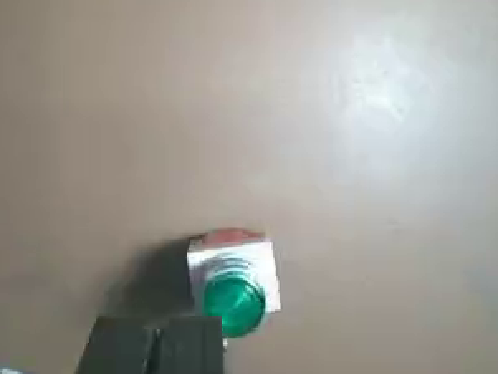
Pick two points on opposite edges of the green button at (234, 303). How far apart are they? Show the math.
Physical span ≈ 2.4 cm
Endpoints: (211, 280), (256, 325)
Apparent span = √((256 - 211)² + (325 - 280)²) = 64 px
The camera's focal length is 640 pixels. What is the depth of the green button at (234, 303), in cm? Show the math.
Depth = focal length · physical span / apparent span = 640 · 2.4 / 64 = 24.0 cm
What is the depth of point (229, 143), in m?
0.314
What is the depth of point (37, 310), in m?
0.326
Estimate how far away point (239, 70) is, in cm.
31.1
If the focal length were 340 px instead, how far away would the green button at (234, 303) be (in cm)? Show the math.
Depth = focal length · physical span / apparent span = 340 · 2.4 / 64 = 12.8 cm
